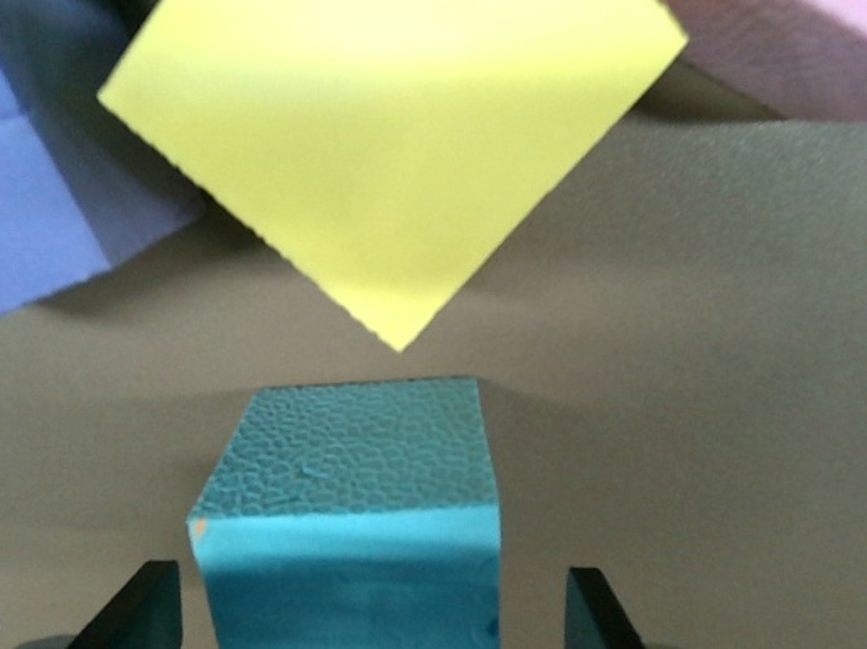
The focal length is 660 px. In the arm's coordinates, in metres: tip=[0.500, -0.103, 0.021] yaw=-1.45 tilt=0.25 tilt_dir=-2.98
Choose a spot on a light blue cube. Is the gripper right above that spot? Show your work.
Light blue cube: at (351, 582)
Where the gripper would land: (374, 599)
Error right in the picture ≈ -0.001 m
Error up in the picture ≈ 0.029 m
Picture right, in the arm's axes = (cos(yaw), sin(yaw)) = (cos(-1.45), sin(-1.45)) = (0.121, -0.993)
Picture up, in the arm's axes = (-sin(yaw), cos(yaw)) = (0.993, 0.121)
Move = error right · picture right + error up · picture up = -0.001 · (0.121, -0.993) + 0.029 · (0.993, 0.121) = (0.029, 0.005) m
Target = tip + move = (0.500, -0.103) + (0.029, 0.005) = (0.529, -0.098) m
Distance to move = √(0.029² + 0.005²) = 0.029 m
Lined up (within 0.02 m)? 0.029 ≥ 0.02, so no
